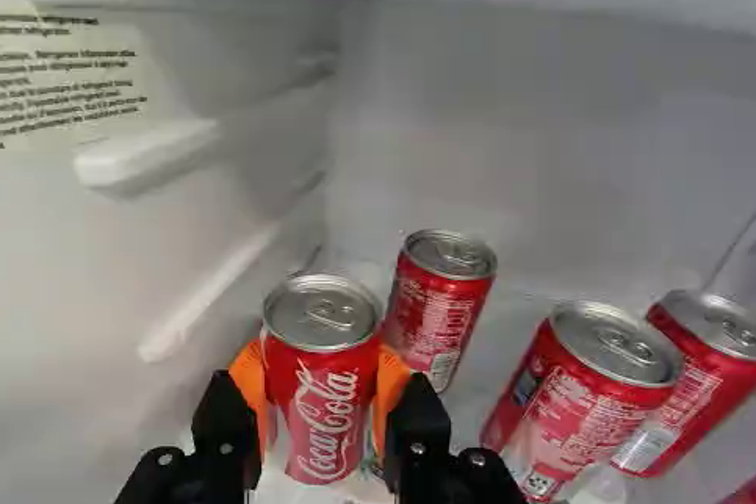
Swinging the camera right or left would put the fridge at pixel [99, 119] closer to the centre of view. Which is it?
left
If the fridge at pixel [99, 119] were shoved to the left across the picture, would it head toward the edge or the middle?
the edge
